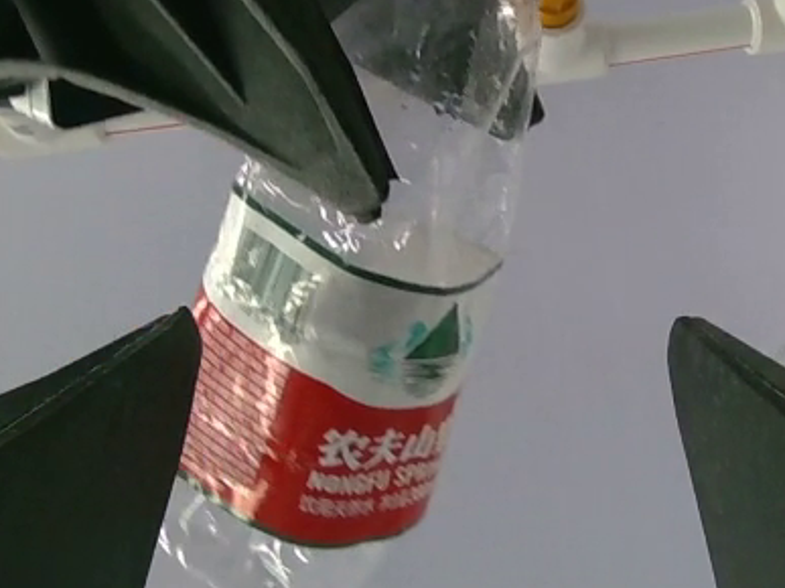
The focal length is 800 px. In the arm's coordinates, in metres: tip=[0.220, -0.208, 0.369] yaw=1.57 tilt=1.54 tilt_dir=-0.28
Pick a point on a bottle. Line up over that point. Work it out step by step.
Bottle: at (337, 319)
Spot straight below the gripper: right of the image
Offset right in the image: about 0.001 m
Offset up in the image: about -0.009 m
Image right, in the arm's axes = (cos(yaw), sin(yaw)) = (cos(1.57), sin(1.57)) = (0.001, 1.000)
Image up, in the arm's axes = (-sin(yaw), cos(yaw)) = (-1.000, 0.001)
Move = offset right * image right + offset up * image up = 0.001 * (0.001, 1.000) + (-0.009) * (-1.000, 0.001) = (0.009, 0.001) m
New position = tip + move = (0.220, -0.208) + (0.009, 0.001) = (0.229, -0.207) m
Distance to move = sqrt(0.009^2 + 0.001^2) = 0.009 m
Lined up before moving (within 0.02 m)? 0.009 < 0.02, so yes
